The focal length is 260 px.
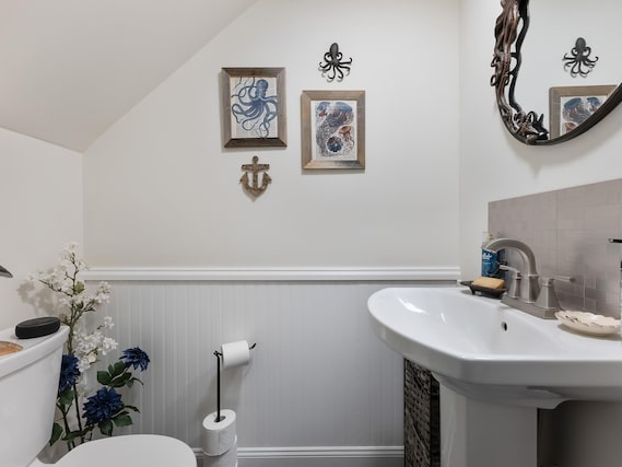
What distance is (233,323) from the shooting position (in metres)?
1.20

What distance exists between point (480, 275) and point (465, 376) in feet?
2.51

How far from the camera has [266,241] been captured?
4.00 ft

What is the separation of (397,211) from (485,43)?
28.4 inches

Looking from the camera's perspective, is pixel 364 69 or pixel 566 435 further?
pixel 364 69

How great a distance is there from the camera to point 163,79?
1228 millimetres

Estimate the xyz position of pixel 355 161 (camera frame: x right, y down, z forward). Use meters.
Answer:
(0.21, -0.33, 1.18)

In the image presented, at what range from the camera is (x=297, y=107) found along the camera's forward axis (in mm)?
1193

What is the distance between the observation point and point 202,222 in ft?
4.06

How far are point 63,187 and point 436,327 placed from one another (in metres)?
1.59

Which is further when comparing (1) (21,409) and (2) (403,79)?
(2) (403,79)

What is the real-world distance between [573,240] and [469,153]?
0.60 meters

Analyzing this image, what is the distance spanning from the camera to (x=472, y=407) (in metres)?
0.50

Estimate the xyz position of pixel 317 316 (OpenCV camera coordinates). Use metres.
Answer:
(0.03, 0.38, 1.18)

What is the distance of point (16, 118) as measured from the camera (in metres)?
1.00

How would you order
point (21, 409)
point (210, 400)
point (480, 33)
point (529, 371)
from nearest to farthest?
point (529, 371) → point (21, 409) → point (480, 33) → point (210, 400)

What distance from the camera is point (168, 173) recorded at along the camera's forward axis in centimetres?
125

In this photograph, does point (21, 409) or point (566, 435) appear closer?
point (566, 435)

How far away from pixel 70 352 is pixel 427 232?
158 cm

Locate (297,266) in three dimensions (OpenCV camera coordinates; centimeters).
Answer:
(-6, 15, 121)

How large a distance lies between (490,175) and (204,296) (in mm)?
1292

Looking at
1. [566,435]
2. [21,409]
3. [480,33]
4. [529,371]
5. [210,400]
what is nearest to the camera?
[529,371]

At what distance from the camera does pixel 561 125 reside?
656 mm
